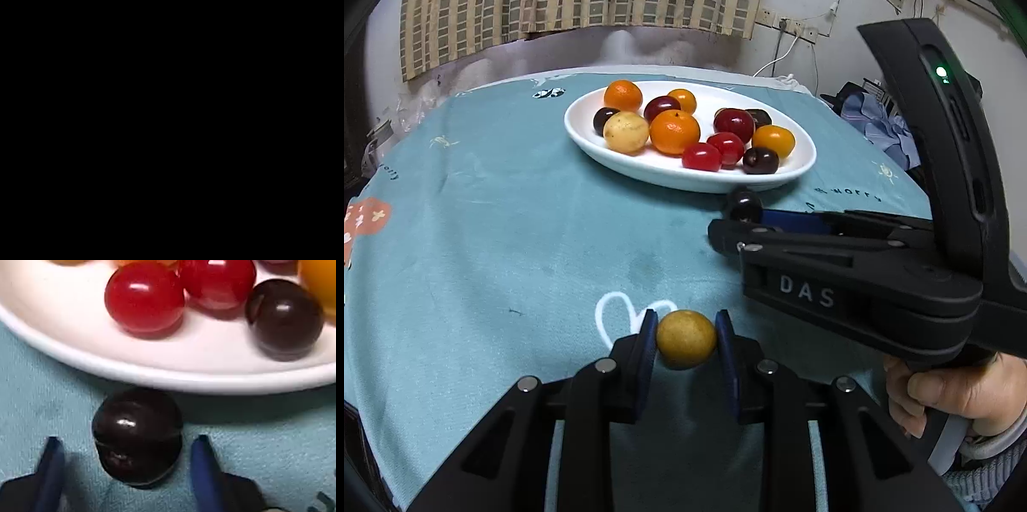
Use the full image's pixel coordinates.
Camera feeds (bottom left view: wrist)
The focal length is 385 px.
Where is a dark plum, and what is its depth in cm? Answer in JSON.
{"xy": [137, 436], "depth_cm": 10.8}
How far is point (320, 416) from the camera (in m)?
0.12
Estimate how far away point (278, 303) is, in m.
0.12
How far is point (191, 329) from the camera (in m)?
0.15
